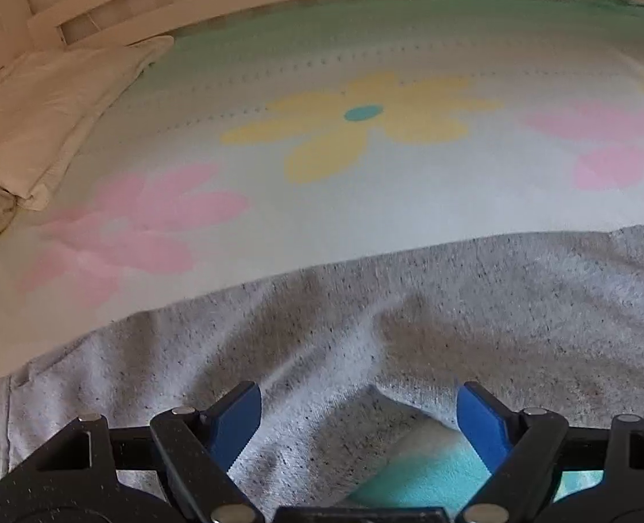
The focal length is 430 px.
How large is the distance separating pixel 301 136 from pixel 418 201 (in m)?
0.190

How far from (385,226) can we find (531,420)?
0.274 m

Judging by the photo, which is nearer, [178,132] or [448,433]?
[448,433]

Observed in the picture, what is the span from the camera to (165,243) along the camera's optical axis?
1.306 feet

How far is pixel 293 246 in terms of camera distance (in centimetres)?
36.0

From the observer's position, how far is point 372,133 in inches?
18.59

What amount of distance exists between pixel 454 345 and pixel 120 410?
0.218 metres

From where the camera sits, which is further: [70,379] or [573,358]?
[70,379]

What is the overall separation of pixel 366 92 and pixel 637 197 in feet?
1.217

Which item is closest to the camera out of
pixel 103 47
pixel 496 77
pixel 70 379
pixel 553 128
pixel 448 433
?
pixel 448 433

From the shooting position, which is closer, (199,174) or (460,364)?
(460,364)

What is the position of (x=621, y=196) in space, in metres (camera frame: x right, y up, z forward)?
(0.276, 0.068, 0.325)

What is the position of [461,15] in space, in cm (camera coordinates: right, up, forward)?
(27.8, 53.5, 77.0)

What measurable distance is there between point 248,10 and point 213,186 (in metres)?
0.752

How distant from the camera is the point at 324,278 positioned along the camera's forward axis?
301 mm

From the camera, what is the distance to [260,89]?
62.4 cm

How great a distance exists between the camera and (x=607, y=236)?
283mm

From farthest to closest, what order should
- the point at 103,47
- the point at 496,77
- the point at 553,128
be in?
the point at 103,47 > the point at 496,77 > the point at 553,128

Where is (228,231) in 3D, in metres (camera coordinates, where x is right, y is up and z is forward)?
(-0.087, 0.028, 0.391)

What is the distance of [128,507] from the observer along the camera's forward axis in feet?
0.193

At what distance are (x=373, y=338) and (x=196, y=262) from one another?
0.192 metres

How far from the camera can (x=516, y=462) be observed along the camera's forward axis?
0.070 m

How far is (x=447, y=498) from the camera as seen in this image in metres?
0.189
